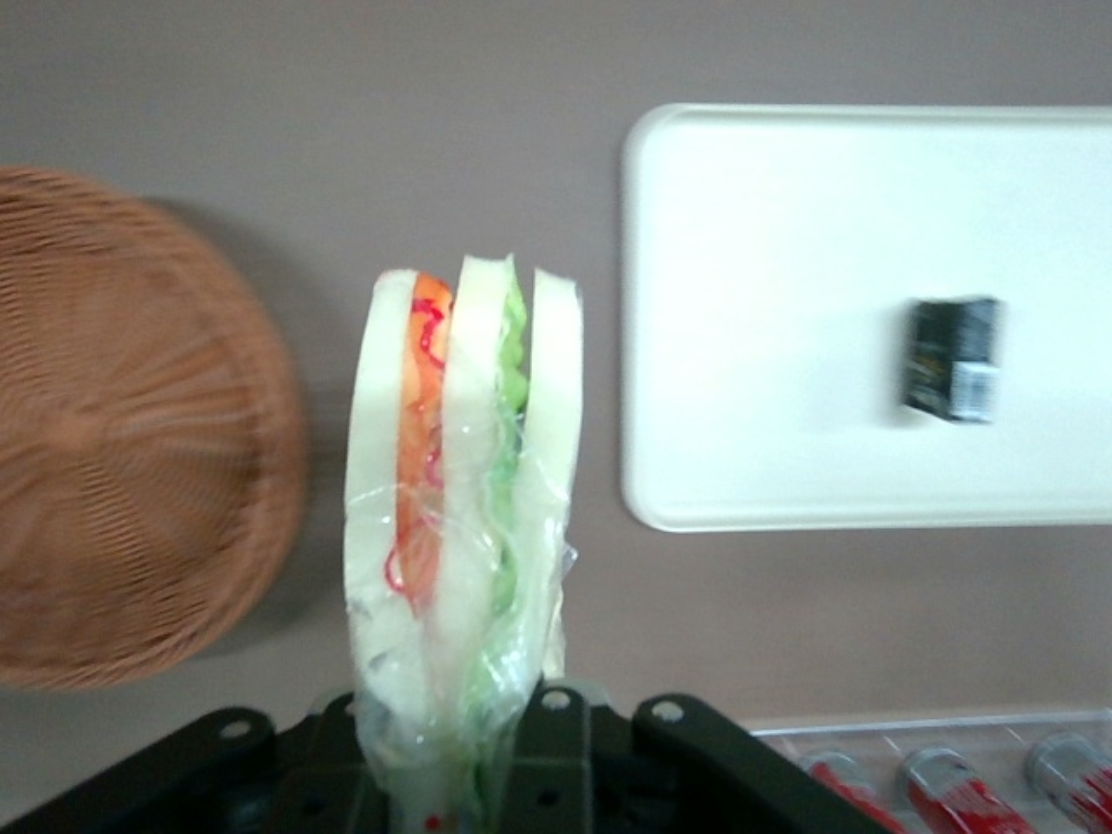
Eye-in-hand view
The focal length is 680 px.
Moving the cream tray at 782,296 over to the wrapped sandwich requires a horizontal shift in the frame to the left.
With respect to the wrapped sandwich, the small black packet is positioned to the right in the frame.
The wrapped sandwich sits, compared with the reddish-brown wicker basket at 124,469, to the right in the photo.
With the reddish-brown wicker basket at 124,469 as reference, camera depth of the wrapped sandwich: closer.
Vertical direction of the wrapped sandwich from the cream tray at 782,296 in the frame: down
Along the camera's depth axis, the wrapped sandwich relative to the cream tray at 782,296 is closer.
depth from camera, the small black packet vs the wrapped sandwich: farther
